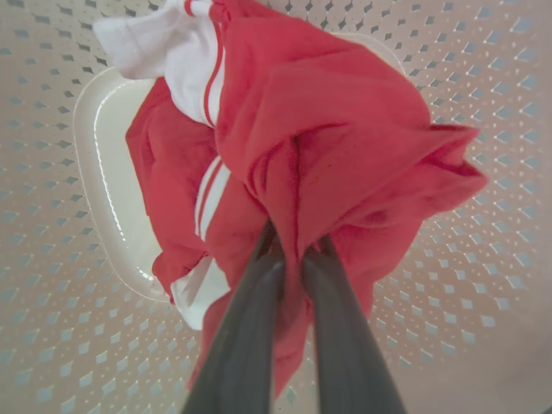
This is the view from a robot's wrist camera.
Assess if the spot at pixel (136, 349) is at a larger distance from the camera than the spot at pixel (63, 386).
Yes.

i need the depth for the spot at pixel (10, 273)
Tell me briefly.
It's about 15.9 centimetres away.

Check whether the distance from the camera to the spot at pixel (10, 113) is below 34 centimetres.
Yes.

Tell me which of the spot at pixel (158, 370) and the spot at pixel (546, 72) is more distant from the lens. Tell me briefly.
That's the spot at pixel (158, 370).

How far back from the lens is the spot at pixel (75, 195)? Tell me briefly.
Approximately 20.7 centimetres.

Distance between the spot at pixel (158, 370) and the spot at pixel (136, 349) please
Tell me briefly.
roughly 2.3 centimetres

What's the as-the-crow-flies distance from the spot at pixel (63, 386) to the spot at pixel (10, 273)? Tell me briefly.
It comes to 6.7 centimetres.

